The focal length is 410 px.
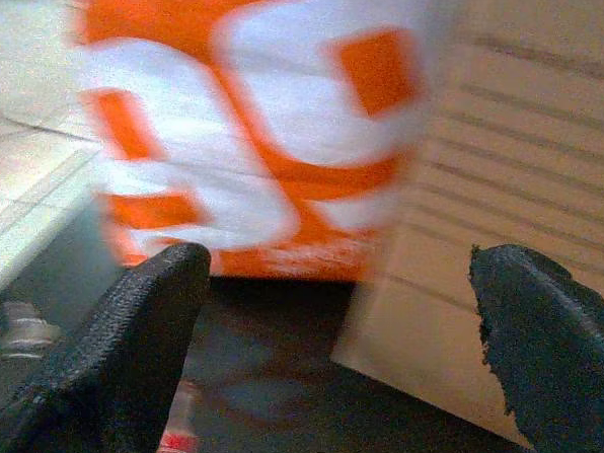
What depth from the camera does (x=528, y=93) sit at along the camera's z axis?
17.0 centimetres

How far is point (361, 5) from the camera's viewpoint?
235mm

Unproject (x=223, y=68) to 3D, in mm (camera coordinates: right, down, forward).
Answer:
(-50, -101, 259)

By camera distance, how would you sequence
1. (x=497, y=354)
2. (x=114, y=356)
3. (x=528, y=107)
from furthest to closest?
(x=528, y=107), (x=497, y=354), (x=114, y=356)

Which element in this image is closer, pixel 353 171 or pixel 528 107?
pixel 528 107

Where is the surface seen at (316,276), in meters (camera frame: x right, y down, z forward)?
(0.013, 0.046, 0.378)

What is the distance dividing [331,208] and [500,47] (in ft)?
0.585

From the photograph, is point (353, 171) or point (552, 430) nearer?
point (552, 430)

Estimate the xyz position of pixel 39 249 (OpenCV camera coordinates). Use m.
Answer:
(-0.259, 0.023, 0.406)

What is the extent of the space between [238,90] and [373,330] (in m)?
0.193

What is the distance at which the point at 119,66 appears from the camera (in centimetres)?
27.5

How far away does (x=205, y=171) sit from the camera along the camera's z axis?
30.6 centimetres

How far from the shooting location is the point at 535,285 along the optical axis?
0.079 m

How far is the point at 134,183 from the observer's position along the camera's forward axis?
325 mm

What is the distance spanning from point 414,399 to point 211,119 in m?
0.264

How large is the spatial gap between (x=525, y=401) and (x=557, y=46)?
0.142 meters

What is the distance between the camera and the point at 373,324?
0.296 meters

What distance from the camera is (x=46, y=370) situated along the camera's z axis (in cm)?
5.8

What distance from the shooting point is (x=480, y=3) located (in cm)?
16.0

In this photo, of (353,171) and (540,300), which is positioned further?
(353,171)

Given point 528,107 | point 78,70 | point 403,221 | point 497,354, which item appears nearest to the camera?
point 497,354

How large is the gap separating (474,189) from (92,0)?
25.7 centimetres

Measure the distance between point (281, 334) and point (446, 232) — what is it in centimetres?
18.8
